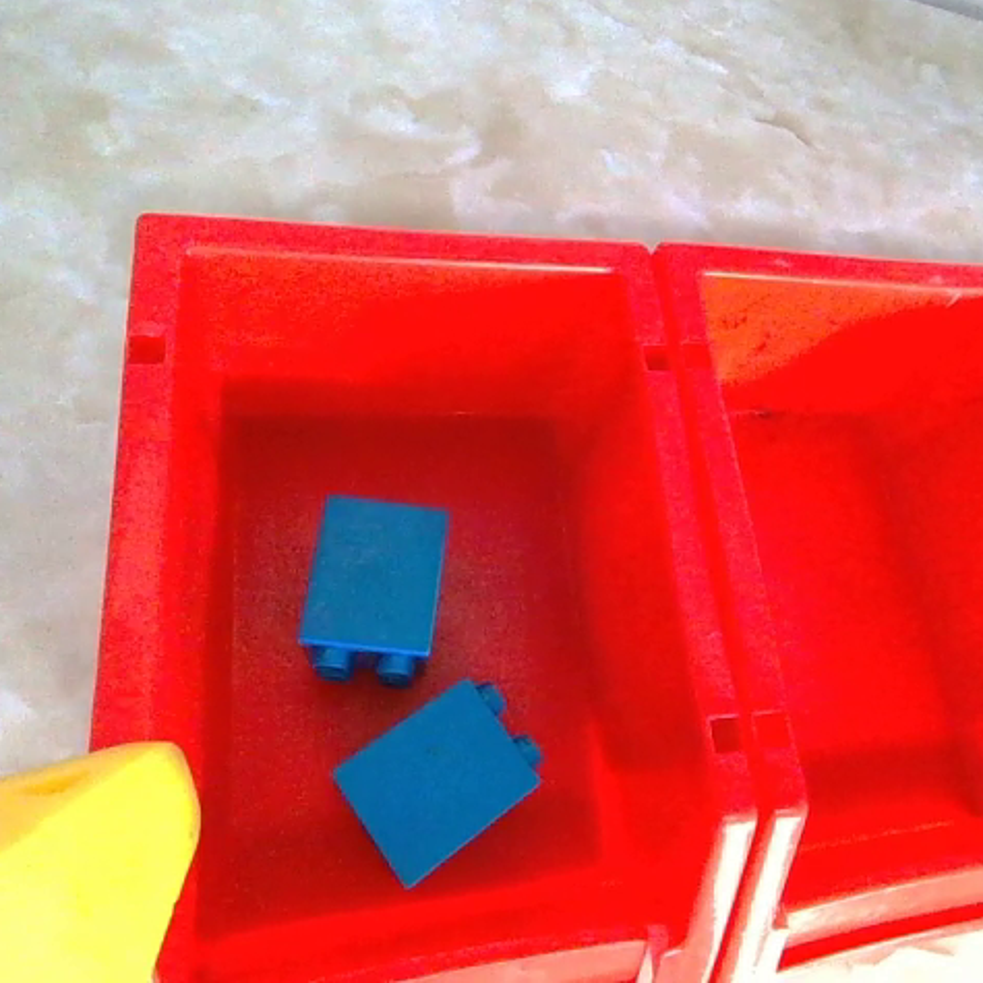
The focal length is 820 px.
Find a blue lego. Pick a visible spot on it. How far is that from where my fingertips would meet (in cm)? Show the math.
Where the fingertips would meet: at (599, 790), depth ≈ 9.4 cm
Blue lego: at (448, 770), depth ≈ 19.3 cm
Forward = object depth - fingertip depth = 19.3 - 9.4 = 9.9 cm
Right of the fingertips ≈ -3.5 cm
Down from the fingertips ≈ 3.2 cm
Total distance = √(forward² + right² + down²) = √(9.9² + (-3.5)² + 3.2²) = 11.0 cm
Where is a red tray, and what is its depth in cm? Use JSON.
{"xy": [474, 377], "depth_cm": 24.2}
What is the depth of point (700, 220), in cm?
32.5
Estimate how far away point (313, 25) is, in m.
0.312
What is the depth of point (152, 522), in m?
0.154
